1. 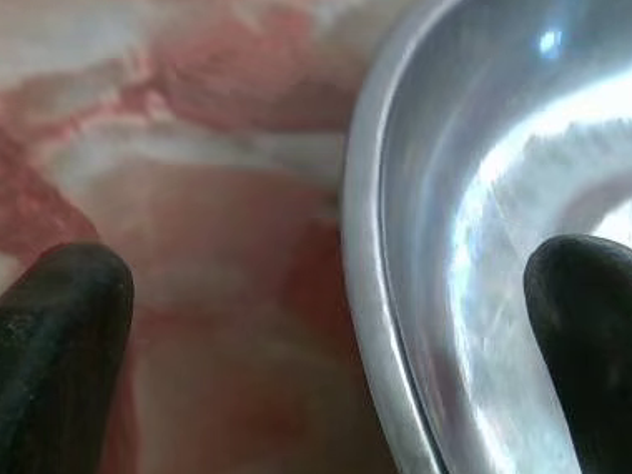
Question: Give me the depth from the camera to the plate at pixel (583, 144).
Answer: 15.7 cm.

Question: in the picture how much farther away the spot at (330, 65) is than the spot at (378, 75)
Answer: 4.3 cm.

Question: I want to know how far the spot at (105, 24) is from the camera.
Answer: 15.5 cm.

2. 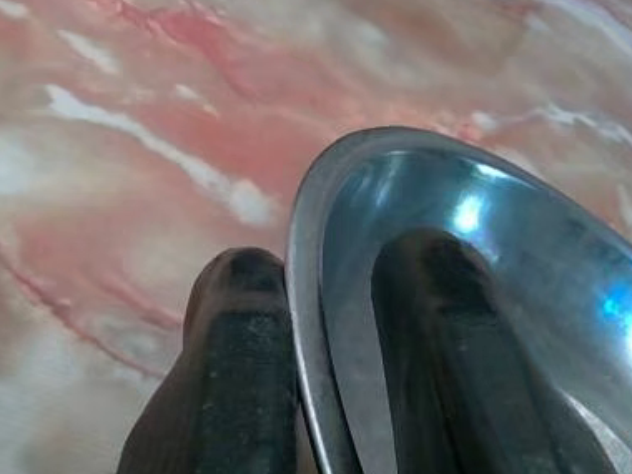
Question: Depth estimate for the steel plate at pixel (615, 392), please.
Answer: 19.5 cm.

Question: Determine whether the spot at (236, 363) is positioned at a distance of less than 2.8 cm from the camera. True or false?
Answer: False.

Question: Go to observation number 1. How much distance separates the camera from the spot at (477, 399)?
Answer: 11.9 cm.

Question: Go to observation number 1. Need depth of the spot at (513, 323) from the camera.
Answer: 12.9 cm.

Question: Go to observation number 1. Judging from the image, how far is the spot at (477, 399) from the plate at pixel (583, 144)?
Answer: 7.1 cm.

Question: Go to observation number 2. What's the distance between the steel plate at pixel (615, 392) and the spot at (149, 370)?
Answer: 13.3 cm.

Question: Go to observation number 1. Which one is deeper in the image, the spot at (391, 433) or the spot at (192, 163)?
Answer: The spot at (192, 163).

